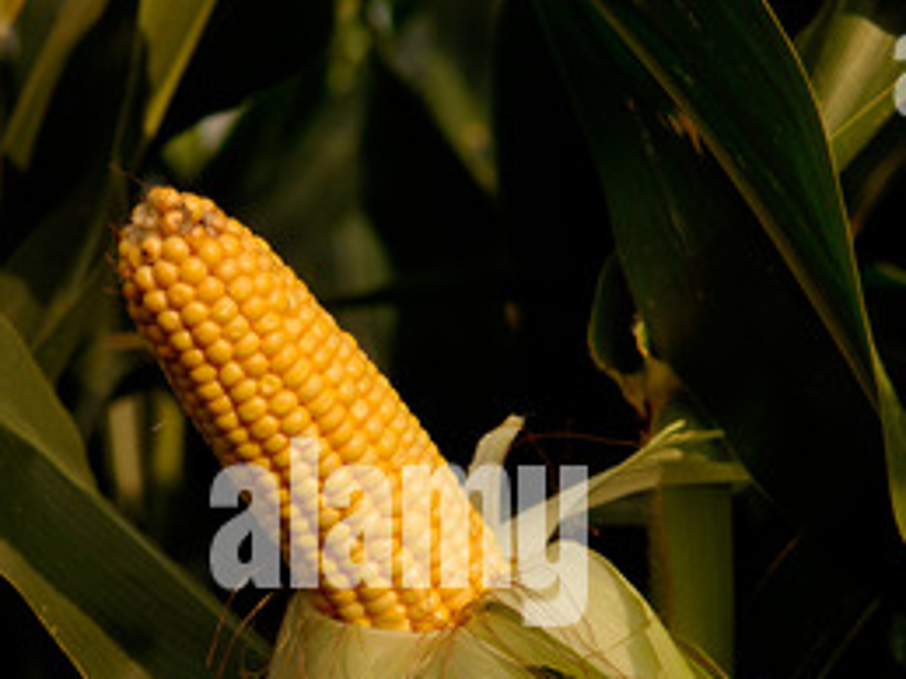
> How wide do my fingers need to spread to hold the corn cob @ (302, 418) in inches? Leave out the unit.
2.1
